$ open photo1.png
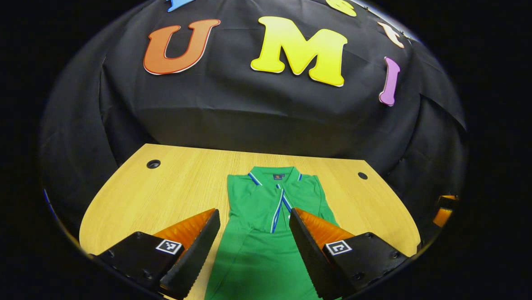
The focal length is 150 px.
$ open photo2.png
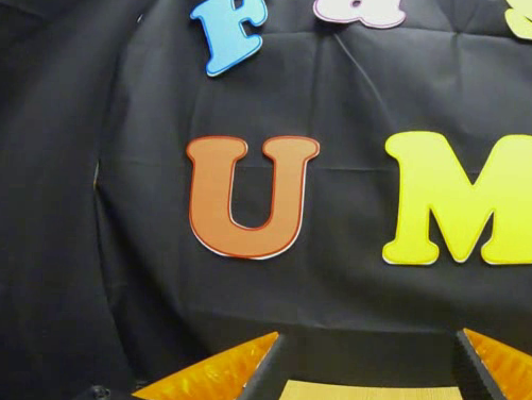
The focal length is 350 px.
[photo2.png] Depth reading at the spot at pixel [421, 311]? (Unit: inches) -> approximately 22.3in
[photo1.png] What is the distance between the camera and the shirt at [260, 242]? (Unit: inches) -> approximately 8.8in
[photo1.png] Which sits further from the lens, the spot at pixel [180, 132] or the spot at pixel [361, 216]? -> the spot at pixel [180, 132]
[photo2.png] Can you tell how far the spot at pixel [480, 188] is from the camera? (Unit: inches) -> approximately 21.2in
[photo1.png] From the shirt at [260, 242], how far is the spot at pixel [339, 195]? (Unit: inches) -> approximately 11.4in
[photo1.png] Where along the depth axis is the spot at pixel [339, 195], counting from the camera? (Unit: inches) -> approximately 15.2in
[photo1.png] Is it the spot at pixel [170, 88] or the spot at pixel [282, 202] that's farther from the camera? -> the spot at pixel [170, 88]
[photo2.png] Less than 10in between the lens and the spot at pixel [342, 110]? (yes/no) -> no
